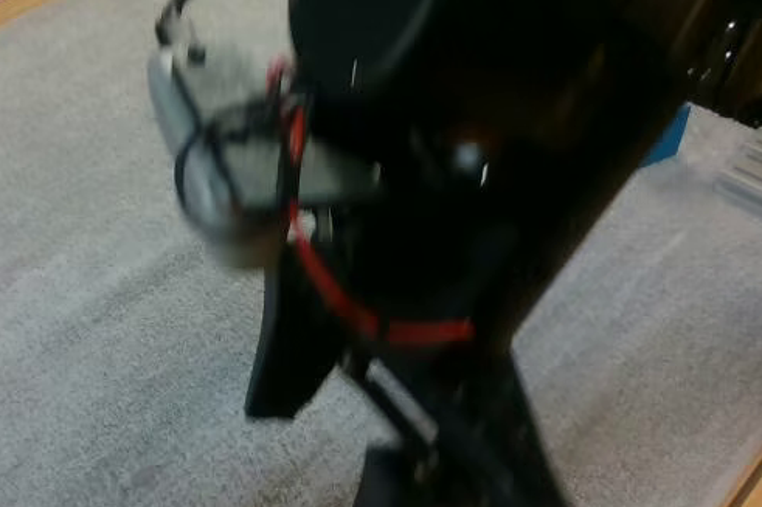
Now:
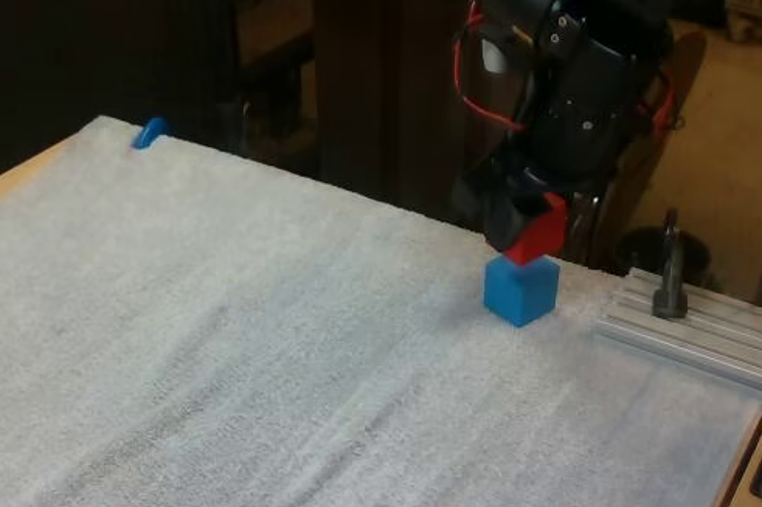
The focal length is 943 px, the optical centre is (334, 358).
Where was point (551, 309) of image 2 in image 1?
[673, 154]
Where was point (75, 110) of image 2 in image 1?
out of view
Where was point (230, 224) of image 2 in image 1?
hidden
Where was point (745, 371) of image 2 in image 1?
out of view
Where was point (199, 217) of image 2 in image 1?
hidden
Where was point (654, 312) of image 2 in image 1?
out of view
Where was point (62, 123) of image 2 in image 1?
out of view
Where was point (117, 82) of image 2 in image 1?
out of view
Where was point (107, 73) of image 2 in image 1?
out of view
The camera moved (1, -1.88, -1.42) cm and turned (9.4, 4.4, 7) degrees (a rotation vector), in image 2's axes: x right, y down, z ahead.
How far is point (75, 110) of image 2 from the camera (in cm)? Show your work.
In image 1: out of view, so can't triangulate
Depth ≈ 132.5 cm
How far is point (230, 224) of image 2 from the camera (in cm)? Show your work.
In image 1: hidden, so can't triangulate
Depth ≈ 86.5 cm
